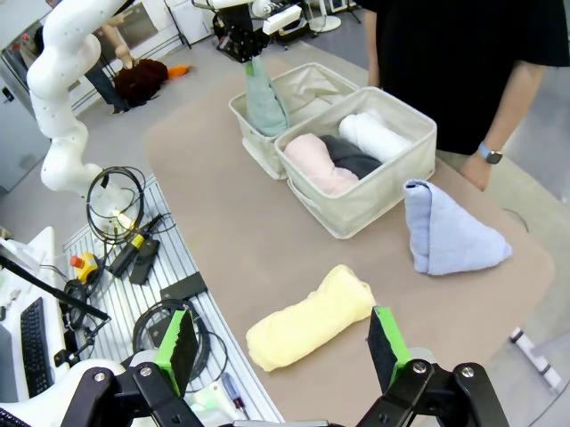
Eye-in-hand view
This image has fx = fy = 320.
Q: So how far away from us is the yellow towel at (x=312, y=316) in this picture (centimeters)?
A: 50.5cm
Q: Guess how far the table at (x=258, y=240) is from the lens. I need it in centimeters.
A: 70.1cm
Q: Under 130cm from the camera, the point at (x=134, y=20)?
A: no
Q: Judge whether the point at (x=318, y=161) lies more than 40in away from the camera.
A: no
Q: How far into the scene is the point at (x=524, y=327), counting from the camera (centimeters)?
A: 116.7cm
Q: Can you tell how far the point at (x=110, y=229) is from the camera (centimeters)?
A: 98.6cm
